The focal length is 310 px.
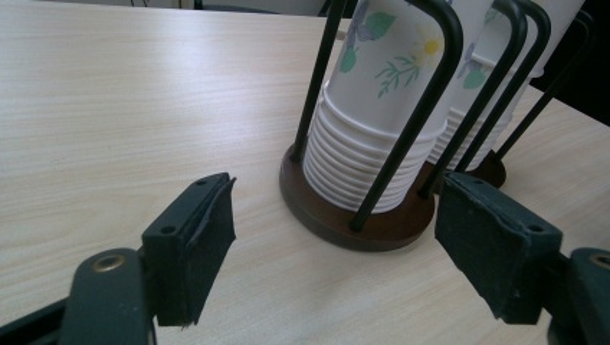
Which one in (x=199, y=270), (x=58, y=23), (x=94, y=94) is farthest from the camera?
(x=58, y=23)

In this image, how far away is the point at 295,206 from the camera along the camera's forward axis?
7.42 inches

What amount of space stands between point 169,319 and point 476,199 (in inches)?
3.16

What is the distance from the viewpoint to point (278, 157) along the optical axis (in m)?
0.234

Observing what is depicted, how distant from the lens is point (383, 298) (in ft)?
0.537

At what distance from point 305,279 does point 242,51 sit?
29.4cm

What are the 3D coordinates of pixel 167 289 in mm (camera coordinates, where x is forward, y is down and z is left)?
(66, 25, 29)

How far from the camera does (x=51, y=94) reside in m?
0.236

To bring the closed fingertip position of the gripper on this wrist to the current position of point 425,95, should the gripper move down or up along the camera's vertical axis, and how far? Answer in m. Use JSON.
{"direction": "up", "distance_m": 0.038}

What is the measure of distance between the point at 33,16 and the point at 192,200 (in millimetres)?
393

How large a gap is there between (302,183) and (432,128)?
0.082 m

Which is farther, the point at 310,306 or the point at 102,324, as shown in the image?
the point at 310,306

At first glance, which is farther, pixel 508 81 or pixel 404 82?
pixel 508 81

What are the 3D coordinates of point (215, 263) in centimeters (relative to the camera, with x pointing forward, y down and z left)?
(8.2, 2.4, 2.4)

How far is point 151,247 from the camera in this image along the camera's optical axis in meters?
0.064

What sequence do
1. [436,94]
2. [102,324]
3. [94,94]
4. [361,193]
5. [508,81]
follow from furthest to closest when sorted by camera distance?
[94,94] > [508,81] > [361,193] > [436,94] > [102,324]

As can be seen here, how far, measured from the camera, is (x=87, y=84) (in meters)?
0.255

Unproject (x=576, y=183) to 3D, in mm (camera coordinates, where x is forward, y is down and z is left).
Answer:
(291, 10, -255)

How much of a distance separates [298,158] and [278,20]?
0.352m

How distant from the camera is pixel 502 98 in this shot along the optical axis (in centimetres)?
19.0

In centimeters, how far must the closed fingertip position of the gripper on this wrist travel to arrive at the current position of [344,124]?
5.9

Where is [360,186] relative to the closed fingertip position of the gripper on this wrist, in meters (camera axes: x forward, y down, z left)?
(0.062, 0.000, -0.021)

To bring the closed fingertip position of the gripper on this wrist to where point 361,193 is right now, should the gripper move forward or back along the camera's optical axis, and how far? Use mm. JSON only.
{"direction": "forward", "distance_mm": 64}

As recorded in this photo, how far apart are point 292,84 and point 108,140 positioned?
0.183m

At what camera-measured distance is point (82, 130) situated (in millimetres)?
213

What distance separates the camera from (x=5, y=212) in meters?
0.158
